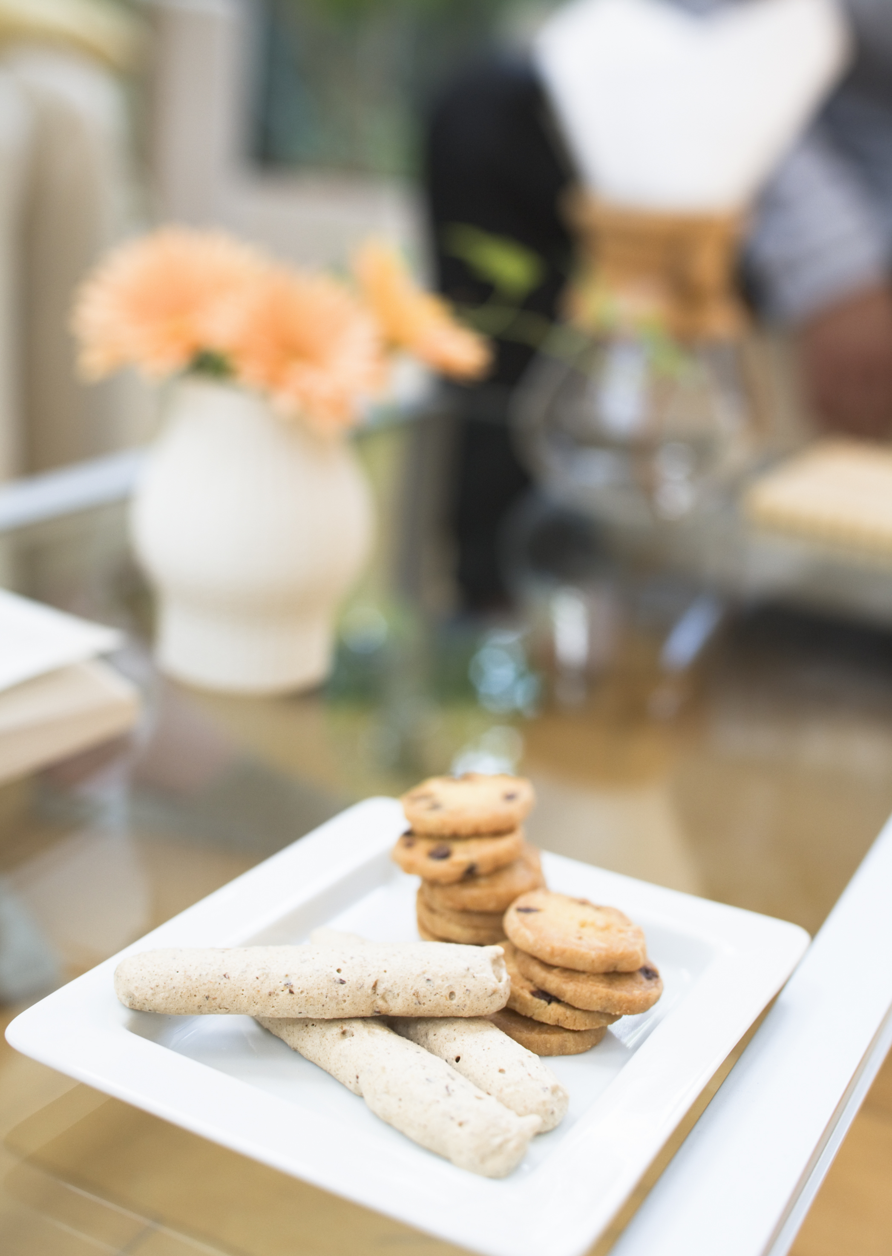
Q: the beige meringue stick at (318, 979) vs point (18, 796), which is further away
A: point (18, 796)
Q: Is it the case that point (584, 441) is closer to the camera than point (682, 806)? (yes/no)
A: no
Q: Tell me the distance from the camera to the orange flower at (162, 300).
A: 86.6cm
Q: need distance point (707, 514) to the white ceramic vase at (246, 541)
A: 34.7cm
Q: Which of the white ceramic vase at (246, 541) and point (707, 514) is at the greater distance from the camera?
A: point (707, 514)
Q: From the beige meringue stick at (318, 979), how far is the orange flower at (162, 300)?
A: 37.5cm
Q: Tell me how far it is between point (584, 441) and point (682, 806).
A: 38.1cm
